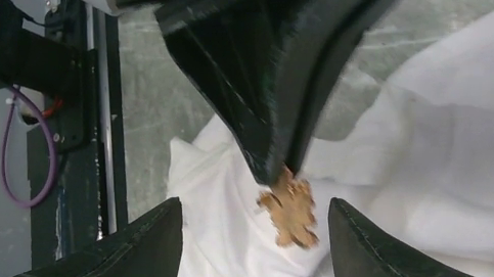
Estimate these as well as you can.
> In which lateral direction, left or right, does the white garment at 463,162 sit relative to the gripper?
Right.
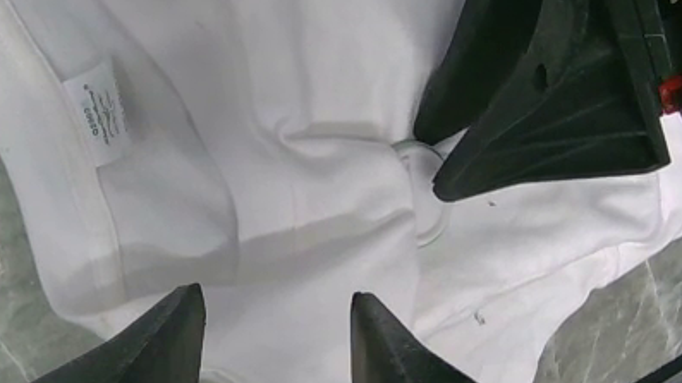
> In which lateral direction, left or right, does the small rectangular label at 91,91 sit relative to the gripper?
Left.
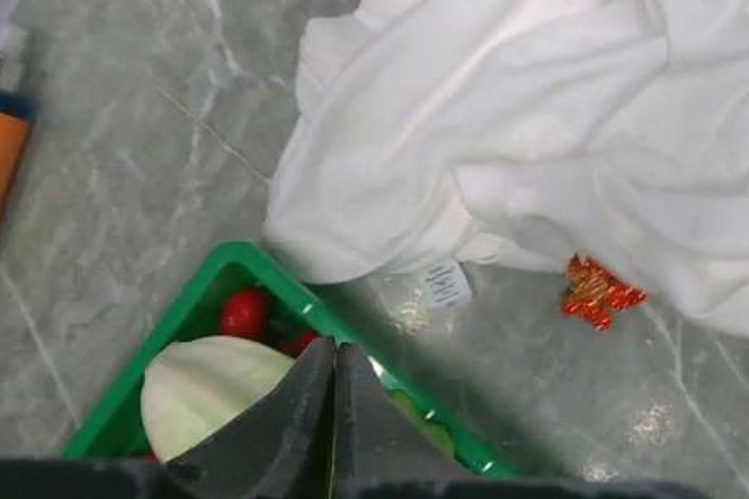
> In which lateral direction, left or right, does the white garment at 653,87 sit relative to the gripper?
Right.
